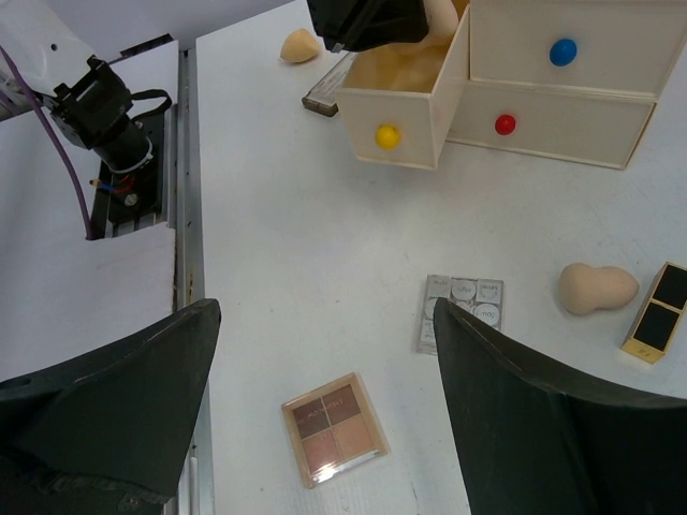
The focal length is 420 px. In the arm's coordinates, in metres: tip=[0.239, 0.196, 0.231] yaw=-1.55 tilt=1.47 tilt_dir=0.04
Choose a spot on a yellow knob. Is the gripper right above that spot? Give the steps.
Yellow knob: pixel (388, 138)
Where the gripper would land: (393, 434)
Gap right in the picture: about 0.020 m
Gap up in the picture: about 0.190 m
Picture right, in the arm's axes = (cos(yaw), sin(yaw)) = (cos(-1.55), sin(-1.55)) = (0.021, -1.000)
Picture up, in the arm's axes = (-sin(yaw), cos(yaw)) = (1.000, 0.021)
Move = gap right * picture right + gap up * picture up = 0.020 * (0.021, -1.000) + 0.190 * (1.000, 0.021) = (0.190, -0.016) m
Goal = tip + move = (0.239, 0.196) + (0.190, -0.016) = (0.429, 0.180) m
Length of the move = sqrt(0.190^2 + (-0.016)^2) = 0.191 m
Lined up (within 0.02 m)? 0.191 >= 0.02, so no
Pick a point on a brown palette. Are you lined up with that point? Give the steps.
Brown palette: pixel (335, 433)
Where the gripper would land: (393, 434)
Gap right in the picture: about -0.046 m
Gap up in the picture: about 0.001 m
Picture right, in the arm's axes = (cos(yaw), sin(yaw)) = (cos(-1.55), sin(-1.55)) = (0.021, -1.000)
Picture up, in the arm's axes = (-sin(yaw), cos(yaw)) = (1.000, 0.021)
Move = gap right * picture right + gap up * picture up = -0.046 * (0.021, -1.000) + 0.001 * (1.000, 0.021) = (0.000, 0.046) m
Goal = tip + move = (0.239, 0.196) + (0.000, 0.046) = (0.239, 0.242) m
Length of the move = sqrt(0.000^2 + 0.046^2) = 0.046 m
Lined up (within 0.02 m)? 0.046 >= 0.02, so no
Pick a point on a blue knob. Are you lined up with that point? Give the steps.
Blue knob: pixel (564, 50)
Where the gripper would land: (393, 434)
Gap right in the picture: about 0.160 m
Gap up in the picture: about 0.246 m
Picture right, in the arm's axes = (cos(yaw), sin(yaw)) = (cos(-1.55), sin(-1.55)) = (0.021, -1.000)
Picture up, in the arm's axes = (-sin(yaw), cos(yaw)) = (1.000, 0.021)
Move = gap right * picture right + gap up * picture up = 0.160 * (0.021, -1.000) + 0.246 * (1.000, 0.021) = (0.249, -0.155) m
Goal = tip + move = (0.239, 0.196) + (0.249, -0.155) = (0.488, 0.041) m
Length of the move = sqrt(0.249^2 + (-0.155)^2) = 0.293 m
Lined up (within 0.02 m)? 0.293 >= 0.02, so no
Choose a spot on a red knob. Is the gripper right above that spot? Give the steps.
Red knob: pixel (505, 126)
Where the gripper would land: (393, 434)
Gap right in the picture: about 0.129 m
Gap up in the picture: about 0.267 m
Picture right, in the arm's axes = (cos(yaw), sin(yaw)) = (cos(-1.55), sin(-1.55)) = (0.021, -1.000)
Picture up, in the arm's axes = (-sin(yaw), cos(yaw)) = (1.000, 0.021)
Move = gap right * picture right + gap up * picture up = 0.129 * (0.021, -1.000) + 0.267 * (1.000, 0.021) = (0.270, -0.123) m
Goal = tip + move = (0.239, 0.196) + (0.270, -0.123) = (0.509, 0.073) m
Length of the move = sqrt(0.270^2 + (-0.123)^2) = 0.297 m
Lined up (within 0.02 m)? 0.297 >= 0.02, so no
